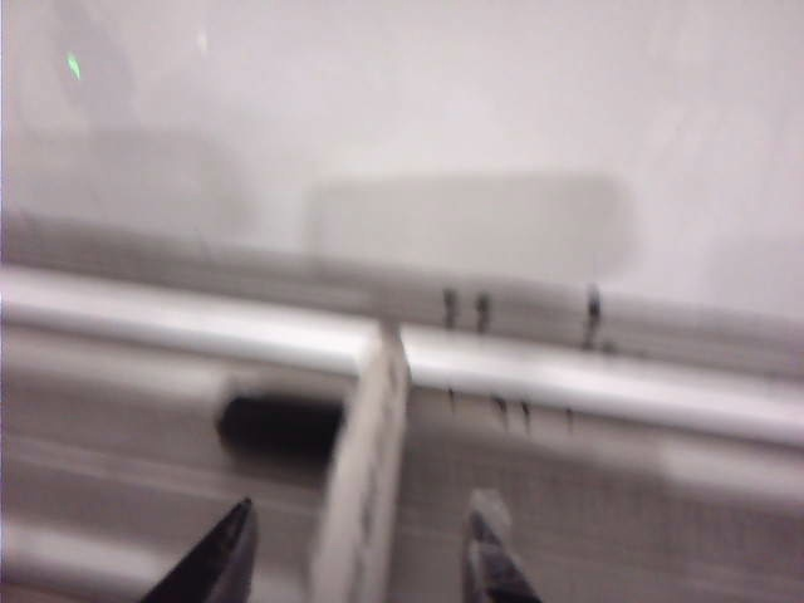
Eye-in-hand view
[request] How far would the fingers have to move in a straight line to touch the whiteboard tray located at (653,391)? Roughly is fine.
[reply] Approximately 88 millimeters.
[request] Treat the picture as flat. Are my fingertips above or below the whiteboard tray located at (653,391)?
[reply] Below.
